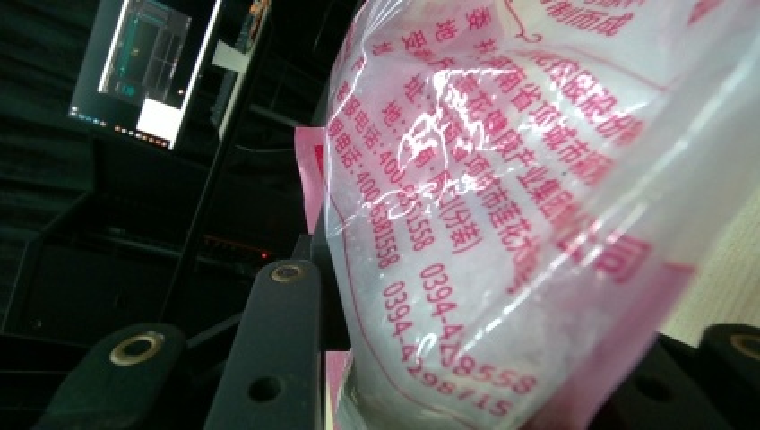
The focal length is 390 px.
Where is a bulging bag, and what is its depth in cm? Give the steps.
Position in the image: (502, 223)
Edges: (325, 214), (734, 214)
Apparent span = 734 − 325 = 409 px
True span ≈ 7.8 cm
Distance from the camera = focal length × true span ÷ apparent span = 390 × 7.8 ÷ 409 = 7.4 cm
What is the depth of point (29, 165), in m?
1.625
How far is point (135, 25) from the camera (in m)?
1.400
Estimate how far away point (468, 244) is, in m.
0.070
